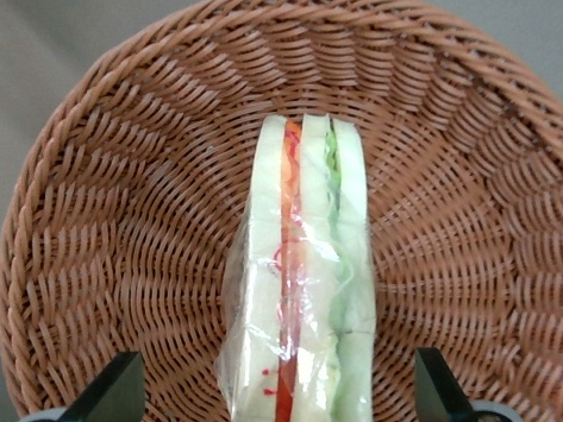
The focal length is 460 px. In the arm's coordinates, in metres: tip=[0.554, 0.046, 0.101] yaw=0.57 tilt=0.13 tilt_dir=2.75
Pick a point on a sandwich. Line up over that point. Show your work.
Sandwich: pixel (301, 252)
Spot straight below the gripper: (276, 335)
Error right in the picture ≈ 0.008 m
Error up in the picture ≈ 0.026 m
Picture right, in the arm's axes = (cos(yaw), sin(yaw)) = (cos(0.57), sin(0.57)) = (0.842, 0.540)
Picture up, in the arm's axes = (-sin(yaw), cos(yaw)) = (-0.540, 0.842)
Move = error right × picture right + error up × picture up = 0.008 × (0.842, 0.540) + 0.026 × (-0.540, 0.842) = (-0.007, 0.026) m
New position = tip + move = (0.554, 0.046) + (-0.007, 0.026) = (0.547, 0.072) m
Distance to move = √((-0.007)² + 0.026²) = 0.027 m
Already lined up (within 0.02 m)? 0.027 ≥ 0.02, so no
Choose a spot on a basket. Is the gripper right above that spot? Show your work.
Basket: pixel (105, 194)
Spot straight below the gripper: (276, 335)
Error right in the picture ≈ -0.105 m
Error up in the picture ≈ 0.044 m
Picture right, in the arm's axes = (cos(yaw), sin(yaw)) = (cos(0.57), sin(0.57)) = (0.842, 0.540)
Picture up, in the arm's axes = (-sin(yaw), cos(yaw)) = (-0.540, 0.842)
Move = error right × picture right + error up × picture up = -0.105 × (0.842, 0.540) + 0.044 × (-0.540, 0.842) = (-0.112, -0.020) m
New position = tip + move = (0.554, 0.046) + (-0.112, -0.020) = (0.442, 0.026) m
Distance to move = √((-0.112)² + (-0.020)²) = 0.114 m
Lined up (within 0.02 m)? 0.114 ≥ 0.02, so no
